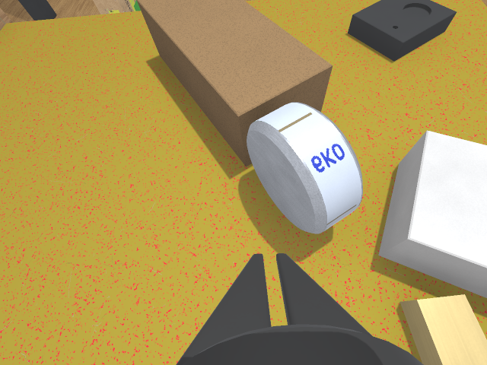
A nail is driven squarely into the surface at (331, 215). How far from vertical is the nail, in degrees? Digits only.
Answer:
72
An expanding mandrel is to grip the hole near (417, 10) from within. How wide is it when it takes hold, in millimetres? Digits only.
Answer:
29
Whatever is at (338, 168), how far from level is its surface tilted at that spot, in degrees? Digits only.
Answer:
37
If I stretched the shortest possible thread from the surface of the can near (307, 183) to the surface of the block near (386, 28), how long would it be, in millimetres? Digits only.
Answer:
176
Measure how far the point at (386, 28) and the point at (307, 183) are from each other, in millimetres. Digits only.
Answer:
249
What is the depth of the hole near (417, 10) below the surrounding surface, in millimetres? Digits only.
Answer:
4
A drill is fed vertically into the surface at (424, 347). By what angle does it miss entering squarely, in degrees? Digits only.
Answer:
90
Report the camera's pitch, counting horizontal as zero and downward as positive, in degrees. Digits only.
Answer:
61
